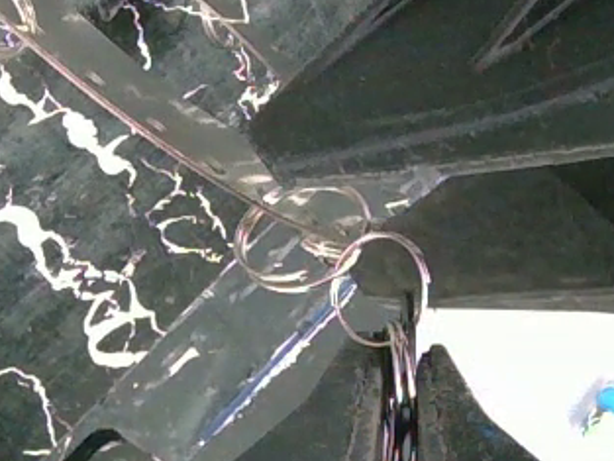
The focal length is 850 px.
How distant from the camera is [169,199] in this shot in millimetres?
307

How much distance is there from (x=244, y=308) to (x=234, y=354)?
0.84 inches

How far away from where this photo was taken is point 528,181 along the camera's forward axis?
0.145 metres

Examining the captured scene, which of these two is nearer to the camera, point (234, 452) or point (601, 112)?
point (601, 112)

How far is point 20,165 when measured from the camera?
265 mm

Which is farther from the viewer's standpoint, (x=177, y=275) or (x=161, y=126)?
(x=177, y=275)

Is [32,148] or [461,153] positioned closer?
[461,153]

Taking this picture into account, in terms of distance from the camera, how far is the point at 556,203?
5.52 inches

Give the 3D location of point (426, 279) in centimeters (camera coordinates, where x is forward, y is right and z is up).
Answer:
(14.3, 2.1, -0.8)

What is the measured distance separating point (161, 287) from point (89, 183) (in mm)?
56

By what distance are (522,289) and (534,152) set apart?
0.039m

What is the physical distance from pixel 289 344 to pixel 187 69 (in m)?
0.148

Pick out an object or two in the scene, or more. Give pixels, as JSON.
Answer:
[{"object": "thin keyring", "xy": [381, 291]}]

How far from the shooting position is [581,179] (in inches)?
5.49

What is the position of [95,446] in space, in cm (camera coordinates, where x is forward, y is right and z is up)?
(34.0, -8.1, -8.4)

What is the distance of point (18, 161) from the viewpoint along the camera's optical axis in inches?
10.40

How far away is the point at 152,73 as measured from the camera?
28.0 centimetres

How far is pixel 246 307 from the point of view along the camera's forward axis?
0.362m
